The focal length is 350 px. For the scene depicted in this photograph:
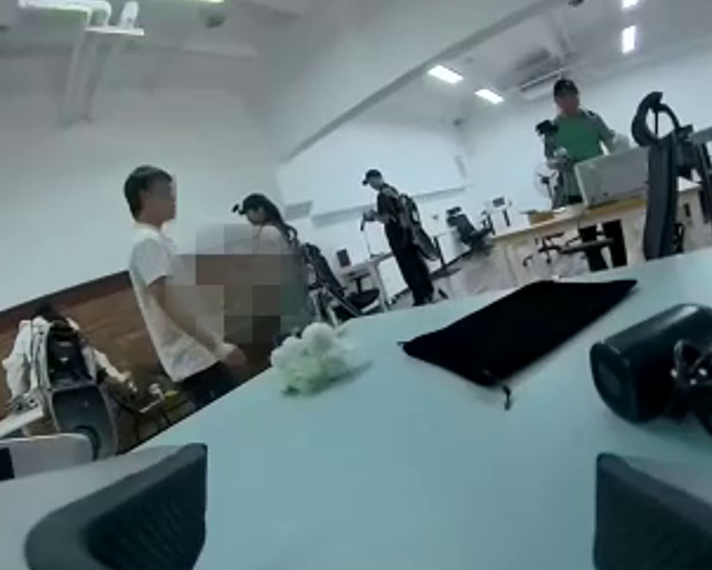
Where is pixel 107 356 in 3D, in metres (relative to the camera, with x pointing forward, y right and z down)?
(2.512, -1.962, 0.558)

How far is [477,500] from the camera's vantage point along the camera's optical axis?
0.785 feet

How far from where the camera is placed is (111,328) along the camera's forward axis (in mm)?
2572

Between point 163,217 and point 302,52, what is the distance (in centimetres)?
258.0

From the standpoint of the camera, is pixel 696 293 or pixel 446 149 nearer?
pixel 696 293

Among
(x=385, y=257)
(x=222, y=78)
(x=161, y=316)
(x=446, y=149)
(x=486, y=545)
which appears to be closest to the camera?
(x=486, y=545)

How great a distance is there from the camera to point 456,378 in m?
0.458

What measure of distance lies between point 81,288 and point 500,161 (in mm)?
5992

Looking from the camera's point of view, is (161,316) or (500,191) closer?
(161,316)

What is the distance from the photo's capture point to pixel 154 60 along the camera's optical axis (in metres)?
2.672

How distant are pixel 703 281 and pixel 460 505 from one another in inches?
19.85

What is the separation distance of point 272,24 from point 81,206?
92.73 inches

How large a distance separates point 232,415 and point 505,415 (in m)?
0.486

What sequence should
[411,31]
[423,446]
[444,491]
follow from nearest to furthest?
[444,491] → [423,446] → [411,31]

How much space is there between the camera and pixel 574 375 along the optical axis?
345 mm

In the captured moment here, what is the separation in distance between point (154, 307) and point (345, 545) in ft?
4.189

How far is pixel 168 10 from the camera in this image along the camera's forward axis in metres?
2.245

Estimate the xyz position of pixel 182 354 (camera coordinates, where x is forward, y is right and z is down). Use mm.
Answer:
(1301, -667, 265)

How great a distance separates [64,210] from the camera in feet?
7.858

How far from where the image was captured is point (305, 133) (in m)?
3.326

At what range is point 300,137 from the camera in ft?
11.096

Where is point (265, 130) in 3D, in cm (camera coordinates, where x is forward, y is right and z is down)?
(368.9, -100.4, -167.6)

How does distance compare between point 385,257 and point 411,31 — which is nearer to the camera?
point 411,31
